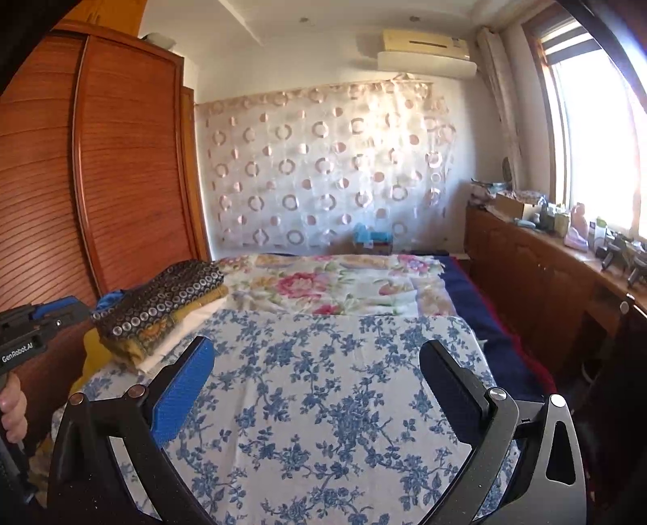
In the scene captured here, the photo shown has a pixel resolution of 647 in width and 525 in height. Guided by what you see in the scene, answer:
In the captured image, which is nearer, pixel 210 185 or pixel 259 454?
pixel 259 454

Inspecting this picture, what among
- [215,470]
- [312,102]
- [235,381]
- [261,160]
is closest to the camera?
[215,470]

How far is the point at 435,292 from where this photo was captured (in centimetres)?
102.9

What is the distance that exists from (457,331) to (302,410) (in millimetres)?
305

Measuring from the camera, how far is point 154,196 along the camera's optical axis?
3.230 ft

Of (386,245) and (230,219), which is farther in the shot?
(230,219)

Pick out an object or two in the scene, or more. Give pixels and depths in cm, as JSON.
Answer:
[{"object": "wooden wardrobe", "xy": [121, 169], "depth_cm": 74.4}]

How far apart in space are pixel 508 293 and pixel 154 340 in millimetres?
1764

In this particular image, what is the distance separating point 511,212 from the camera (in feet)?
4.110

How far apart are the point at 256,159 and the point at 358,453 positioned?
2.158 metres

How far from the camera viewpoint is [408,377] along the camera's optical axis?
322 millimetres

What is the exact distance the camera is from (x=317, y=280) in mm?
1253

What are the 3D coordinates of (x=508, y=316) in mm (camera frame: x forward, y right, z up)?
(1229, 1233, -314)

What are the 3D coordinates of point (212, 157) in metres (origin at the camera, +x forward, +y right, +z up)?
(1.988, -0.956, 1.011)

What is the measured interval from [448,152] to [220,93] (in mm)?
2088

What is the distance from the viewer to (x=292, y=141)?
1877mm

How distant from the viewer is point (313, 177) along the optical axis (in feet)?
6.477

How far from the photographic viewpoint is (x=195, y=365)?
0.087m
